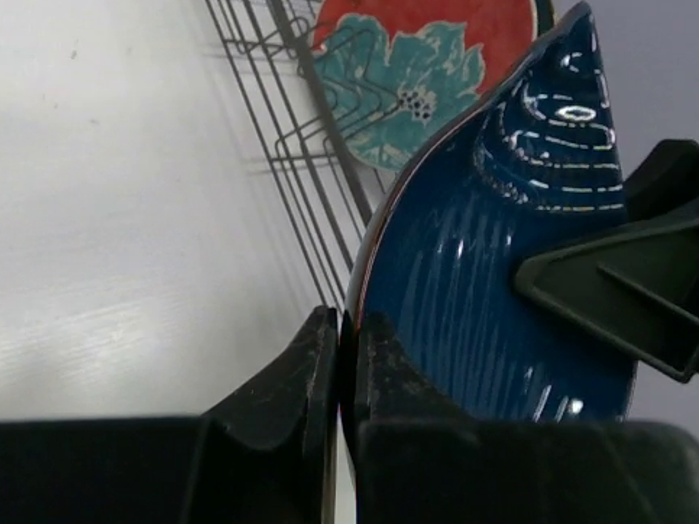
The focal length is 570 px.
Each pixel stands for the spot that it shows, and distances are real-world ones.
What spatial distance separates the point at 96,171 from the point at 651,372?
2.149ft

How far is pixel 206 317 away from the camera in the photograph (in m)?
0.395

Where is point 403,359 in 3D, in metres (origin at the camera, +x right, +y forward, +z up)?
(0.010, 0.108, -0.019)

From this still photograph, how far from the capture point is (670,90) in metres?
0.611

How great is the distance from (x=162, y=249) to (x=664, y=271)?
12.02 inches

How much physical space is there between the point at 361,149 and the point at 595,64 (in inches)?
13.60

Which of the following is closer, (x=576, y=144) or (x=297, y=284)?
(x=576, y=144)

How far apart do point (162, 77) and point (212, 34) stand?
0.262 feet

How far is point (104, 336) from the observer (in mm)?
343

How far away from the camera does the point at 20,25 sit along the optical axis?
0.371 meters

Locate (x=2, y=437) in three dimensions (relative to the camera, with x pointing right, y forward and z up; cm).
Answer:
(-2.1, 3.5, -1.1)

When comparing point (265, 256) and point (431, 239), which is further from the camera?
point (265, 256)

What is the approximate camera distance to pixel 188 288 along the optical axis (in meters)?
0.392

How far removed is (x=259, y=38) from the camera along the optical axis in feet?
1.722

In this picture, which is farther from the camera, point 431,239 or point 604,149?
point 604,149

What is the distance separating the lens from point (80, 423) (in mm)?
36

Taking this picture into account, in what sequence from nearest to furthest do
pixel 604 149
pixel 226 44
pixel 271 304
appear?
pixel 604 149 → pixel 271 304 → pixel 226 44

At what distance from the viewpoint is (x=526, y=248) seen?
0.642 ft

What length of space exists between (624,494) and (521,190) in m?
0.170

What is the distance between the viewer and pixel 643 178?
24.7 centimetres

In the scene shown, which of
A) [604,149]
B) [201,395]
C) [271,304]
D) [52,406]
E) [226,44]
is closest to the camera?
[604,149]

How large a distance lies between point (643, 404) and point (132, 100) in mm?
669

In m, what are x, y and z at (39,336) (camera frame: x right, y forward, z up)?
(-0.171, 0.319, -0.041)
